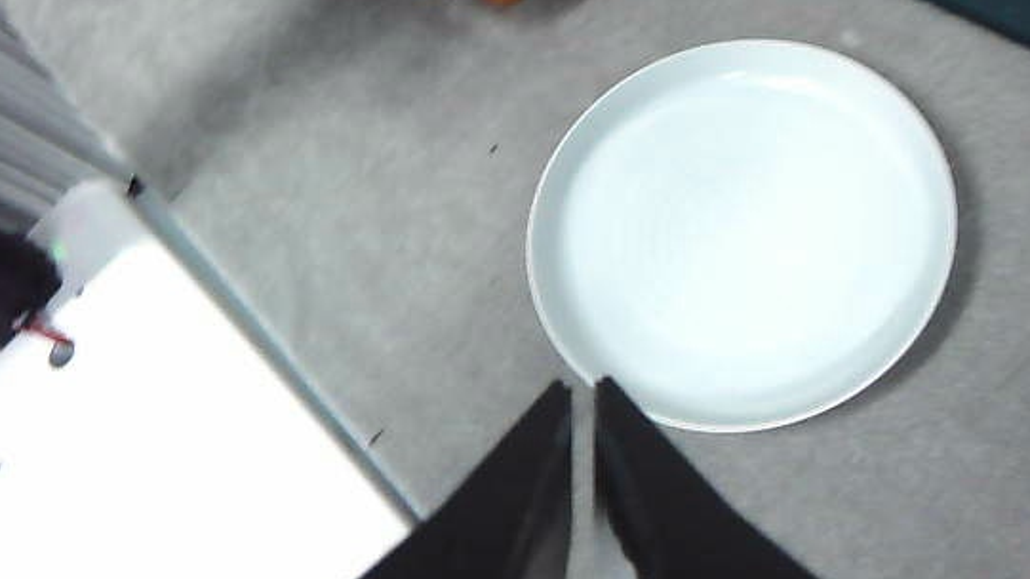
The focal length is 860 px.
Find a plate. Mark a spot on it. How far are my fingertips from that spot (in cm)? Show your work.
Where the fingertips would meet: at (585, 407), depth ≈ 12.3 cm
Plate: at (743, 231), depth ≈ 38.6 cm
Forward = object depth - fingertip depth = 38.6 - 12.3 = 26.3 cm
Right of the fingertips ≈ 7.3 cm
Down from the fingertips ≈ -1.6 cm
Straight-line distance = sqrt(forward^2 + right^2 + down^2) = sqrt(26.3^2 + 7.3^2 + (-1.6)^2) = 27.3 cm
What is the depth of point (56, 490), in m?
0.470
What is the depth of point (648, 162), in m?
0.418
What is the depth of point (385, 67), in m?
0.515
